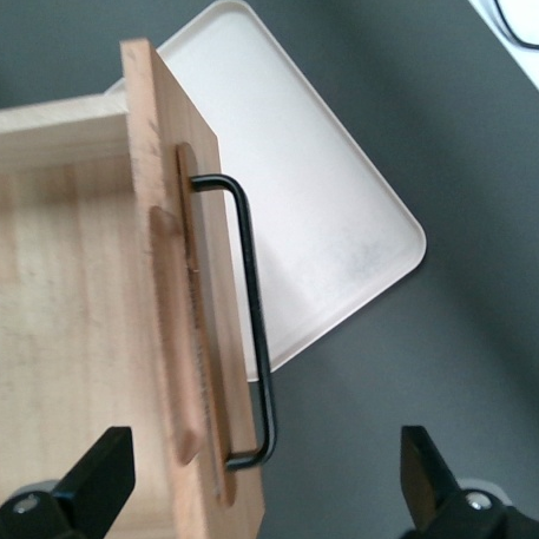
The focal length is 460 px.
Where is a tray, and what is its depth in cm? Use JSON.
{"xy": [321, 196], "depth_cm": 51.0}
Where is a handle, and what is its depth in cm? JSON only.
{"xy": [258, 336], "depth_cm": 26.3}
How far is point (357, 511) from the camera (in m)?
0.502
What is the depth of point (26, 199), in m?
0.328
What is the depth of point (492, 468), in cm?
48.5
